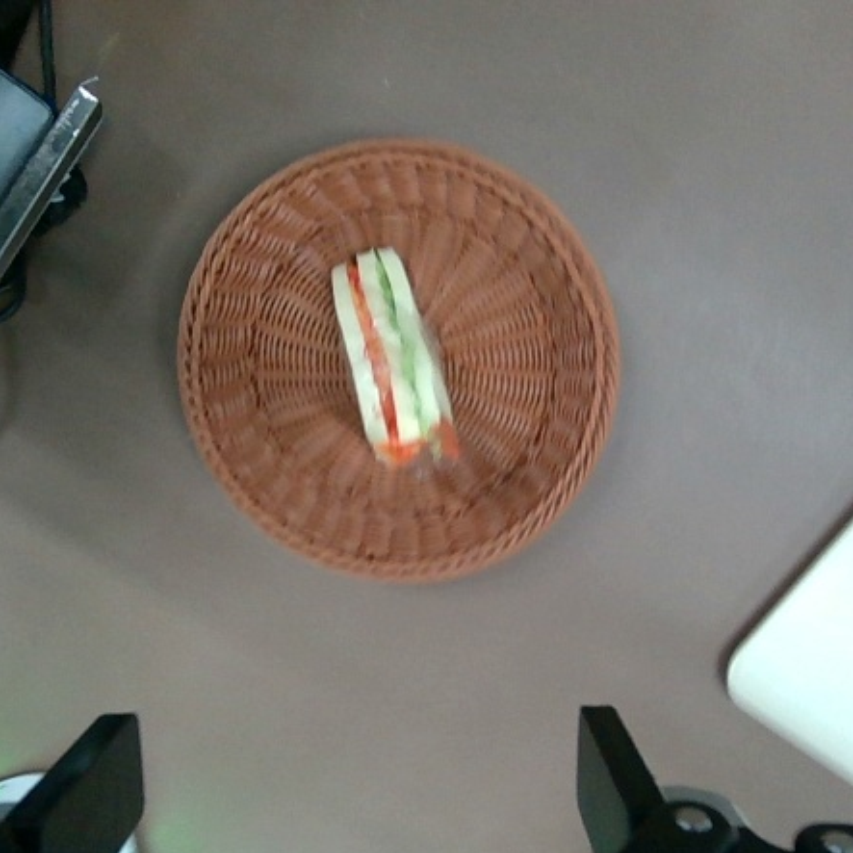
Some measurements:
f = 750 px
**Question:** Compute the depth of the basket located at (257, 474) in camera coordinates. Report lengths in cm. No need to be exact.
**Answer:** 54 cm

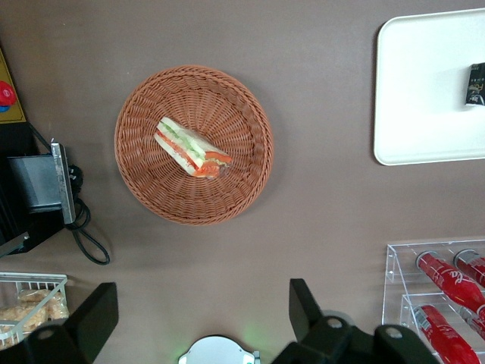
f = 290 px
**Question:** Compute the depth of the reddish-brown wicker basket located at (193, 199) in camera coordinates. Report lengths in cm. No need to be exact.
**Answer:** 61 cm

